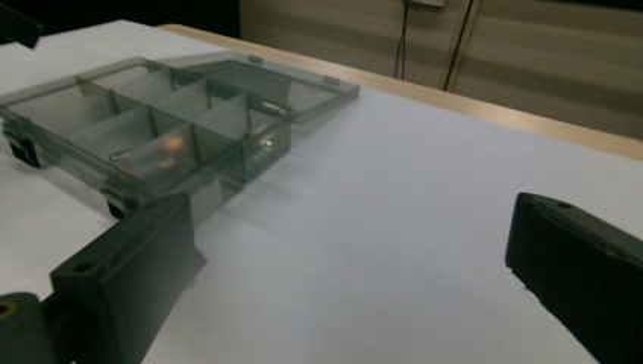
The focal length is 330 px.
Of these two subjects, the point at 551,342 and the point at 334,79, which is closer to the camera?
the point at 551,342

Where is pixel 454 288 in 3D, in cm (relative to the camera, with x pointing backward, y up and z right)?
(-19.1, -6.3, 7.7)

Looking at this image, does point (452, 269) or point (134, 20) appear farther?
point (134, 20)

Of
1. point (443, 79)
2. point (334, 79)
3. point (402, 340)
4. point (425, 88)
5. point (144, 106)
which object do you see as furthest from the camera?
point (443, 79)

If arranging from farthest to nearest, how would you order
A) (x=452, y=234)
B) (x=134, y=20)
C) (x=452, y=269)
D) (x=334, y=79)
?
1. (x=134, y=20)
2. (x=334, y=79)
3. (x=452, y=234)
4. (x=452, y=269)

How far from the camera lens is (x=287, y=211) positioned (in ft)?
0.761

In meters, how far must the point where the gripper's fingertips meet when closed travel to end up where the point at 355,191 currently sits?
0.141

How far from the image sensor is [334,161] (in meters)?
0.283

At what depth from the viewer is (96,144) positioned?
0.232 meters

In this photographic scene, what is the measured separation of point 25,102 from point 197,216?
19.3 centimetres

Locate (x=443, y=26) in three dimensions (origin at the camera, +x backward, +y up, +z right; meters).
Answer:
(-1.326, 0.626, 0.496)

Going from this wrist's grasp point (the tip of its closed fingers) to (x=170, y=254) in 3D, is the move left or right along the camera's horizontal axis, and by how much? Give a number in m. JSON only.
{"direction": "left", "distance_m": 0.043}

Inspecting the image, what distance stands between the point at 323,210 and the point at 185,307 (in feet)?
0.351

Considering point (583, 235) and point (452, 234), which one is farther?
point (452, 234)

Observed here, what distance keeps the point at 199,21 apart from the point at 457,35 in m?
0.996

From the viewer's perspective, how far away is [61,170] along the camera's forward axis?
0.826 ft

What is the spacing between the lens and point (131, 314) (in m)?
0.062

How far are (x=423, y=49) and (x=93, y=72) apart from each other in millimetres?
1358

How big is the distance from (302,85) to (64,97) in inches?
9.17

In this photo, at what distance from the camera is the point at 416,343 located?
0.542ft

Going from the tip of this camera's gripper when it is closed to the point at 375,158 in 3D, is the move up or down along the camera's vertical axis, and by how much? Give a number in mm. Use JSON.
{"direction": "up", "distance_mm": 27}

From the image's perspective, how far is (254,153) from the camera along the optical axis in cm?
24.2

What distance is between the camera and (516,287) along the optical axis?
0.637ft

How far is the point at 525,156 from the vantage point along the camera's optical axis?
1.001ft

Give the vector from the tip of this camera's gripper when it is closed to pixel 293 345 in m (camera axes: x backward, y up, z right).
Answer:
(-0.049, -0.074, -0.022)

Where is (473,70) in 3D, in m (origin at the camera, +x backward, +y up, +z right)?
(-1.375, 0.465, 0.641)

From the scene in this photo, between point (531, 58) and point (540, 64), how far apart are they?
0.136 feet
